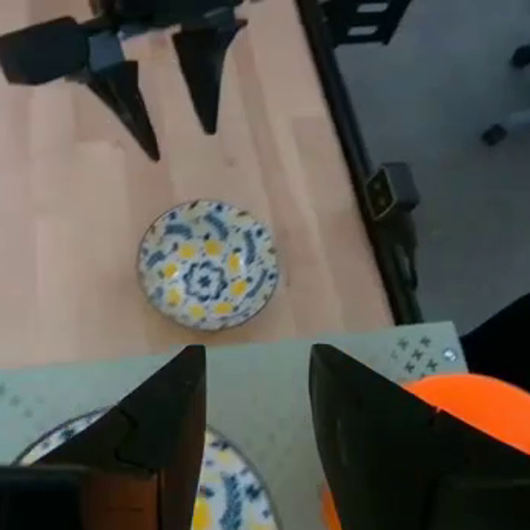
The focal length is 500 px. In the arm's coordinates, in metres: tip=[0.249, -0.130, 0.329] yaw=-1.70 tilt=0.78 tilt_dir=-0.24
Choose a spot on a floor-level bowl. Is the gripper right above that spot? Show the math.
Floor-level bowl: pixel (208, 265)
Going straight down, the gripper lands at: (170, 473)
Offset right in the image ≈ 0.031 m
Offset up in the image ≈ 0.187 m
Image right, in the arm's axes = (cos(yaw), sin(yaw)) = (cos(-1.70), sin(-1.70)) = (-0.129, -0.992)
Image up, in the arm's axes = (-sin(yaw), cos(yaw)) = (0.992, -0.129)
Move = offset right · image right + offset up · image up = 0.031 · (-0.129, -0.992) + 0.187 · (0.992, -0.129) = (0.182, -0.055) m
Goal = tip + move = (0.249, -0.130) + (0.182, -0.055) = (0.431, -0.185) m
Length of the move = √(0.182² + (-0.055)²) = 0.190 m
Lined up (within 0.02 m)? 0.190 ≥ 0.02, so no
